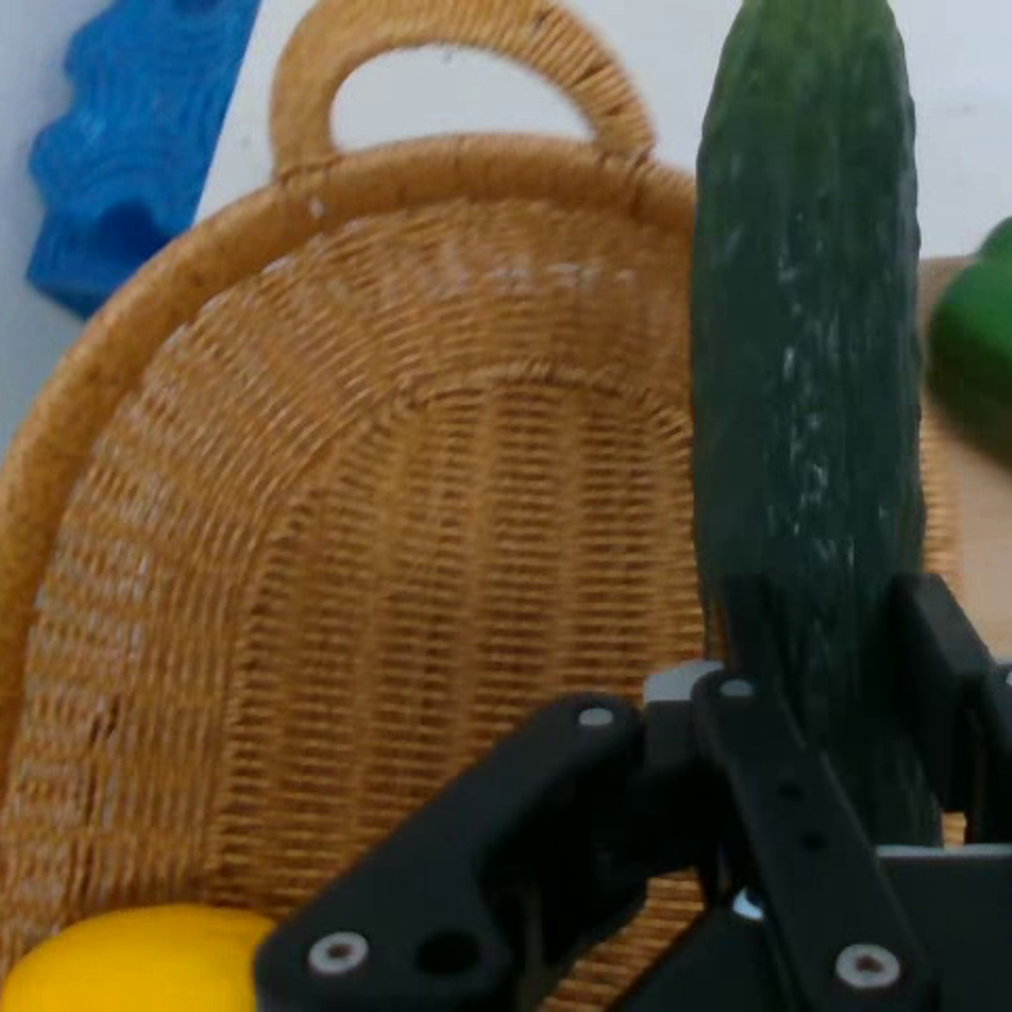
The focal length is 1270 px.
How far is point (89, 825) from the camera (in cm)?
36.8
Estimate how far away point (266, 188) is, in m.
0.37
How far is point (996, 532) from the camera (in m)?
0.38
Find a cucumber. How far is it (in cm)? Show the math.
Pixel: (806, 353)
Edge pixels: (696, 426), (917, 418)
Apparent size = √((917 − 696)² + (426 − 418)²) = 221 px
Real size ≈ 3.4 cm
Depth = focal length × real size / apparent size = 1270 × 3.4 / 221 = 19.5 cm
